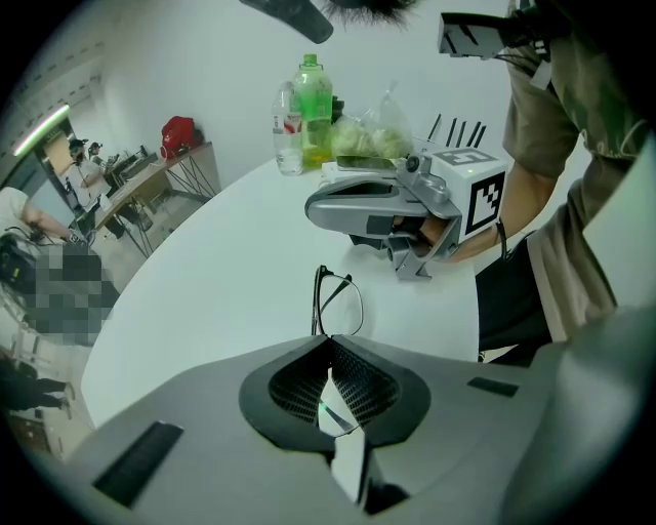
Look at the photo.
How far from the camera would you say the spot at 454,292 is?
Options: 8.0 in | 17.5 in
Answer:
8.0 in
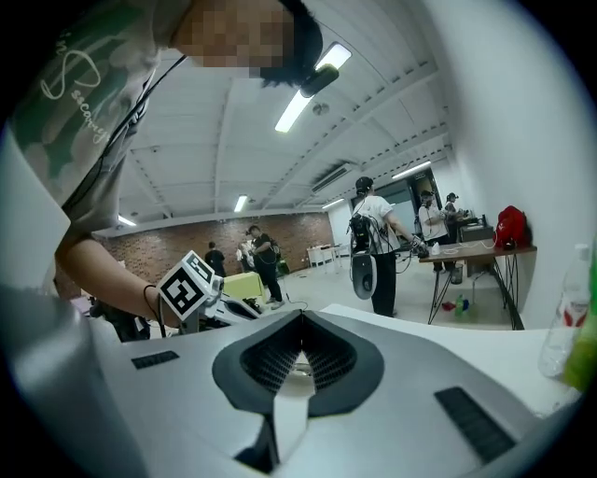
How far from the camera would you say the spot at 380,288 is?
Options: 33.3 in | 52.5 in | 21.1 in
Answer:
52.5 in
